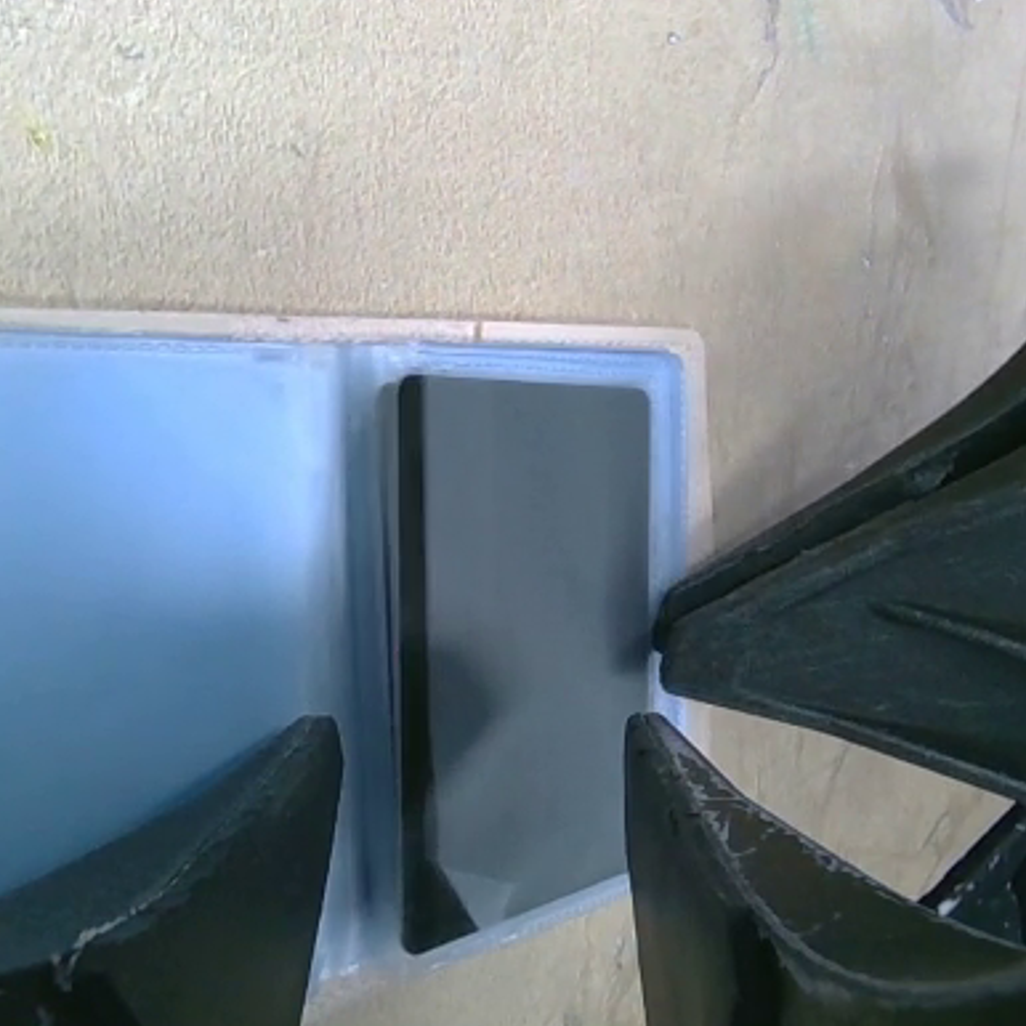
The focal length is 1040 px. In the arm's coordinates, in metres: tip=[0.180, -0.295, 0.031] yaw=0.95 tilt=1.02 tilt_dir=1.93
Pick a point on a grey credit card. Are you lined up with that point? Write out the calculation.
Grey credit card: pixel (524, 477)
Going straight down, the gripper lands at: (429, 727)
Gap right in the image ≈ 0.018 m
Gap up in the image ≈ 0.039 m
Image right, in the arm's axes = (cos(yaw), sin(yaw)) = (cos(0.95), sin(0.95)) = (0.582, 0.813)
Image up, in the arm's axes = (-sin(yaw), cos(yaw)) = (-0.813, 0.582)
Move = gap right × image right + gap up × image up = 0.018 × (0.582, 0.813) + 0.039 × (-0.813, 0.582) = (-0.021, 0.037) m
New position = tip + move = (0.180, -0.295) + (-0.021, 0.037) = (0.159, -0.258) m
Length of the move = √((-0.021)² + 0.037²) = 0.043 m
Lined up (within 0.02 m)? 0.043 ≥ 0.02, so no
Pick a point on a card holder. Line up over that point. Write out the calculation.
Card holder: pixel (152, 540)
Going straight down, the gripper lands at: (429, 727)
Gap right in the image ≈ -0.041 m
Gap up in the image ≈ 0.028 m
Image right, in the arm's axes = (cos(yaw), sin(yaw)) = (cos(0.95), sin(0.95)) = (0.582, 0.813)
Image up, in the arm's axes = (-sin(yaw), cos(yaw)) = (-0.813, 0.582)
Move = gap right × image right + gap up × image up = -0.041 × (0.582, 0.813) + 0.028 × (-0.813, 0.582) = (-0.047, -0.017) m
New position = tip + move = (0.180, -0.295) + (-0.047, -0.017) = (0.133, -0.312) m
Length of the move = √((-0.047)² + (-0.017)²) = 0.050 m
Lined up before moving (within 0.02 m)? 0.050 ≥ 0.02, so no
